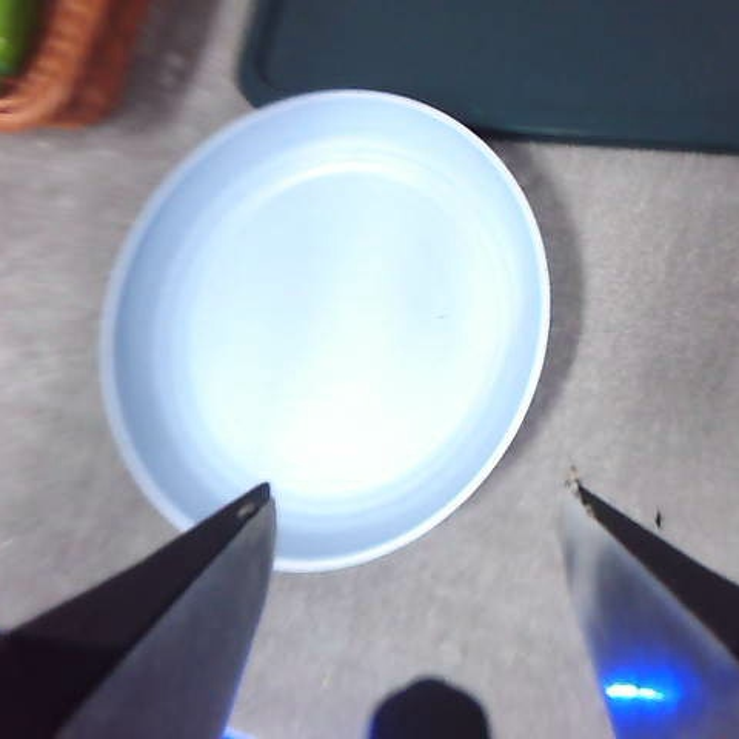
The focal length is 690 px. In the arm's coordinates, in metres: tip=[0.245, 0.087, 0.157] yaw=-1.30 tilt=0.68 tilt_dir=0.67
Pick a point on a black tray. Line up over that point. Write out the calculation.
Black tray: at (712, 76)
Where the gripper would land: (525, 523)
Gap right in the picture ≈ 0.079 m
Gap up in the picture ≈ 0.173 m
Picture right, in the arm's axes = (cos(yaw), sin(yaw)) = (cos(-1.30), sin(-1.30)) = (0.267, -0.964)
Picture up, in the arm's axes = (-sin(yaw), cos(yaw)) = (0.964, 0.267)
Move = gap right · picture right + gap up · picture up = 0.079 · (0.267, -0.964) + 0.173 · (0.964, 0.267) = (0.188, -0.030) m
New position = tip + move = (0.245, 0.087) + (0.188, -0.030) = (0.433, 0.057) m
Length of the move = √(0.188² + (-0.030)²) = 0.190 m
Lined up already (within 0.02 m)? 0.190 ≥ 0.02, so no
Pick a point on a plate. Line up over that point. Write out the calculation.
Plate: at (325, 319)
Where the gripper would land: (525, 523)
Gap right in the picture ≈ -0.087 m
Gap up in the picture ≈ 0.090 m
Picture right, in the arm's axes = (cos(yaw), sin(yaw)) = (cos(-1.30), sin(-1.30)) = (0.267, -0.964)
Picture up, in the arm's axes = (-sin(yaw), cos(yaw)) = (0.964, 0.267)
Move = gap right · picture right + gap up · picture up = -0.087 · (0.267, -0.964) + 0.090 · (0.964, 0.267) = (0.064, 0.108) m
New position = tip + move = (0.245, 0.087) + (0.064, 0.108) = (0.309, 0.195) m
Length of the move = √(0.064² + 0.108²) = 0.126 m
Lined up already (within 0.02 m)? 0.126 ≥ 0.02, so no
